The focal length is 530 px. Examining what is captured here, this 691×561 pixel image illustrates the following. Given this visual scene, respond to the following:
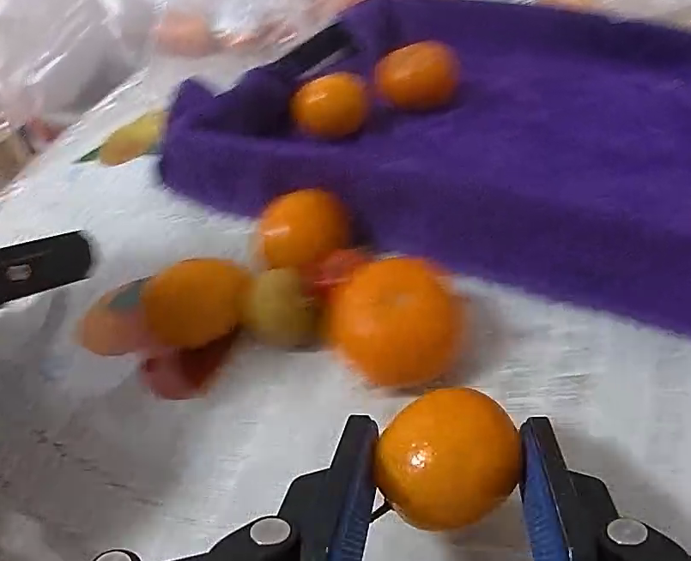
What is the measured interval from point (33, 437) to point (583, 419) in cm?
19.6

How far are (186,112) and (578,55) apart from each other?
230mm

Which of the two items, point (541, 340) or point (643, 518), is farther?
point (541, 340)

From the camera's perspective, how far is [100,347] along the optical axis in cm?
20.0

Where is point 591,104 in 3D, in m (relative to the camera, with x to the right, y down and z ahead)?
(0.129, -0.097, 0.251)

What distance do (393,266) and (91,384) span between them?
12.6 centimetres

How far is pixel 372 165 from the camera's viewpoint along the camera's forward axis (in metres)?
0.18

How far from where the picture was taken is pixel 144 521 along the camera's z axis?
143 mm

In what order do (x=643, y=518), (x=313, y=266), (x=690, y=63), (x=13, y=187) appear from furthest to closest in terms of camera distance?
(x=13, y=187)
(x=690, y=63)
(x=313, y=266)
(x=643, y=518)

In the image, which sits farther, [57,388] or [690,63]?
[690,63]

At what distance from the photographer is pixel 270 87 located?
0.27m

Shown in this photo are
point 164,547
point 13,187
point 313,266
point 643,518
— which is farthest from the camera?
point 13,187

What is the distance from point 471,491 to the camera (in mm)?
98

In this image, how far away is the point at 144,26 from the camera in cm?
59.3

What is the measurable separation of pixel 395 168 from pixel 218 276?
71 millimetres

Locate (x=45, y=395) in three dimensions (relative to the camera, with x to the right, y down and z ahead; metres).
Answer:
(-0.124, 0.044, 0.187)

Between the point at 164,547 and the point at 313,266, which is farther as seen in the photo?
the point at 313,266

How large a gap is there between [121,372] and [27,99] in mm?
463

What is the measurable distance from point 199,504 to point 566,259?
138 millimetres

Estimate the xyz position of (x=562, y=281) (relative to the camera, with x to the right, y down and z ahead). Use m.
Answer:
(0.071, 0.000, 0.164)

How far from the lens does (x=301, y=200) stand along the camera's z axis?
0.19 metres

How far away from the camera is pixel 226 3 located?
0.37 metres

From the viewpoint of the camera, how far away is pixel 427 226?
0.18m
